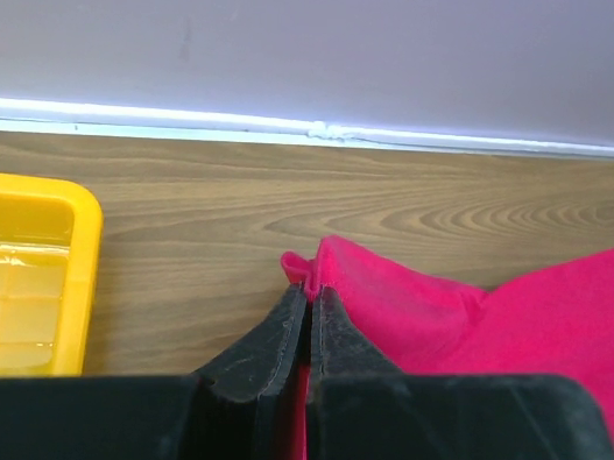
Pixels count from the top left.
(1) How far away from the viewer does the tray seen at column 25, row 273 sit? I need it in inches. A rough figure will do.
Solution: About 10 in.
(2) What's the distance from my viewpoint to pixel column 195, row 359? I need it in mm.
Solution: That's 272 mm.
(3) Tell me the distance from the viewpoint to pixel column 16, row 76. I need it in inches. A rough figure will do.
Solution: It's about 11 in away.
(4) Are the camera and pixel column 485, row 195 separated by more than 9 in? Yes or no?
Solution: Yes
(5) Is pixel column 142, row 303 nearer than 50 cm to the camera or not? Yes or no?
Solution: Yes
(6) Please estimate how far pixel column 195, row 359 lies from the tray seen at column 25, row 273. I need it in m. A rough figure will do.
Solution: 0.11 m
